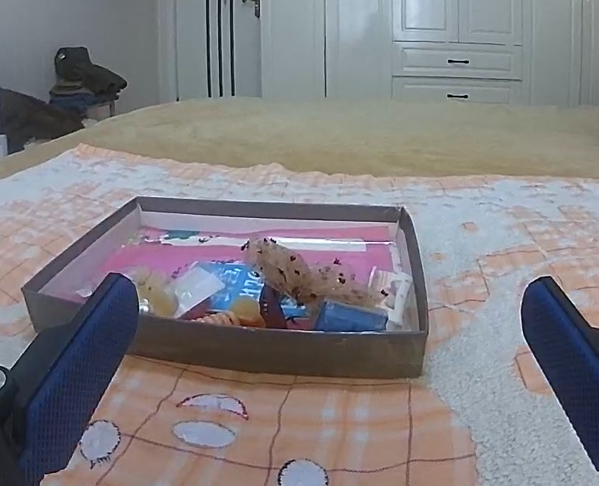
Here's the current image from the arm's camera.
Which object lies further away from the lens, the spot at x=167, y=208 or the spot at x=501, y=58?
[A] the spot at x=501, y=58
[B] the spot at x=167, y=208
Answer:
A
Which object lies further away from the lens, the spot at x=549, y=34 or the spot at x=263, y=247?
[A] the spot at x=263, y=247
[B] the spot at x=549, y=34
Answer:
B
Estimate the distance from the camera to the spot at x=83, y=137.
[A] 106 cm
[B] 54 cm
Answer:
A
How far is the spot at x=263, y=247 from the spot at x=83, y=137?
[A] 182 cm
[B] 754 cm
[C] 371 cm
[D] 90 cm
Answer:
D
